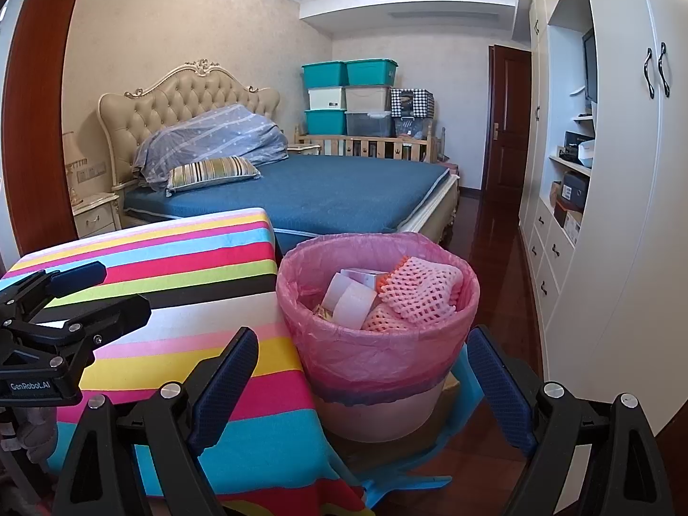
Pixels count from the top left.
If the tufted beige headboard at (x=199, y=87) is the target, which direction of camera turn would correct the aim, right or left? left
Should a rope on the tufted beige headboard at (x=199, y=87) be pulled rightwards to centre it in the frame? yes
